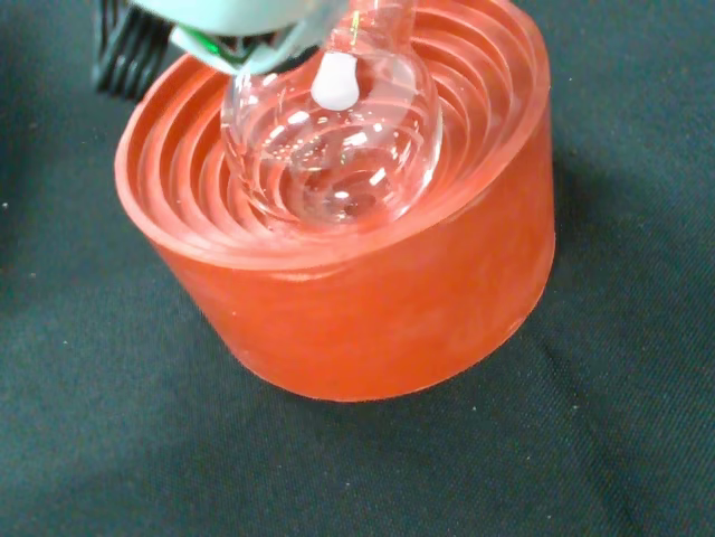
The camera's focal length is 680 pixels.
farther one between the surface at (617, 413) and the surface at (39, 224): The surface at (39, 224).
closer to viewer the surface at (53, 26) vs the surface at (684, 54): The surface at (684, 54).
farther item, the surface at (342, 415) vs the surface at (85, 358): The surface at (85, 358).
